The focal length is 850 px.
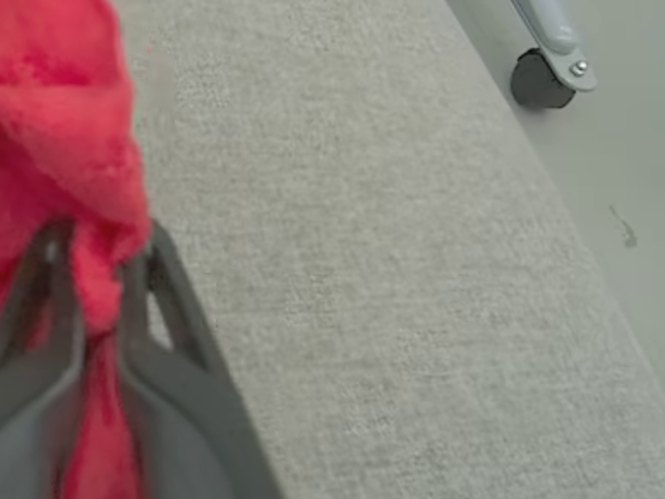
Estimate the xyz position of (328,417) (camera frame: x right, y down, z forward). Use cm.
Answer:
(-0.2, 4.2, 22.4)

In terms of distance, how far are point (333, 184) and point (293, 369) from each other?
6.5 centimetres

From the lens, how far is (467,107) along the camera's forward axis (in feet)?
1.018

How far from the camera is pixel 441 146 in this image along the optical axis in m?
0.294

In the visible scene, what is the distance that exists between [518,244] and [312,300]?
7.6 centimetres

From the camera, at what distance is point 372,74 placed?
30.0cm

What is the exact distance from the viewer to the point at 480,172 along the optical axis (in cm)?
29.5

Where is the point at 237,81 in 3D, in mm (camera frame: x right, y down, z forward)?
(-28, -53, 271)

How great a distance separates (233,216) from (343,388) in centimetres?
5.4

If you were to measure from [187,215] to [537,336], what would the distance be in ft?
0.344

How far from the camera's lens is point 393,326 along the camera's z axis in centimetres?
24.8

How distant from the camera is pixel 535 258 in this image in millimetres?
285

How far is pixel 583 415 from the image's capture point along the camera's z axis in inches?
10.31

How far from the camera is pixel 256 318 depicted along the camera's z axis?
0.229m

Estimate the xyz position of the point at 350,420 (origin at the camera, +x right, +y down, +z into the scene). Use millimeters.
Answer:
(4, 43, 227)

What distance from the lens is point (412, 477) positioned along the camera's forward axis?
8.96 inches

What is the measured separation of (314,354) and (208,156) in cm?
6.4
